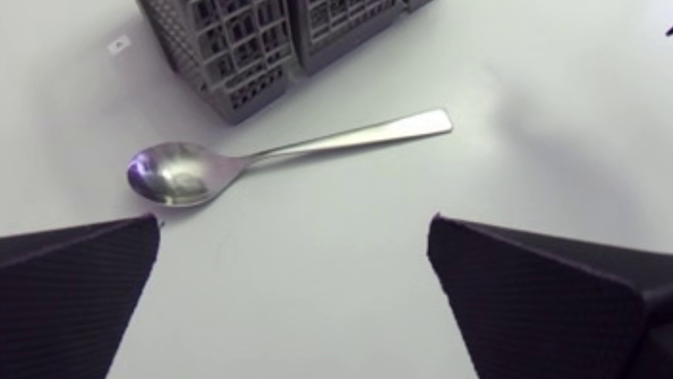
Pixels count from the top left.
Tell me how far it is between the surface at (21, 96) and the surface at (146, 188). Tell me briefly.
approx 17.2cm

Give me the range from the camera to the surface at (337, 272). Tell me briefly.
Somewhere near 23.6cm.

Quick one: depth of the surface at (146, 188)? Tell me briefly.
Somewhere near 22.6cm.

The surface at (21, 96) or the surface at (350, 322): which one is farther away from the camera? Tell me briefly.
Probably the surface at (21, 96).

Tell me the distance between the surface at (400, 289) and the surface at (337, 272). Tell me briefly.
Around 3.6cm.

9.5cm: is the surface at (400, 289) farther than that from the camera? Answer yes or no.
yes

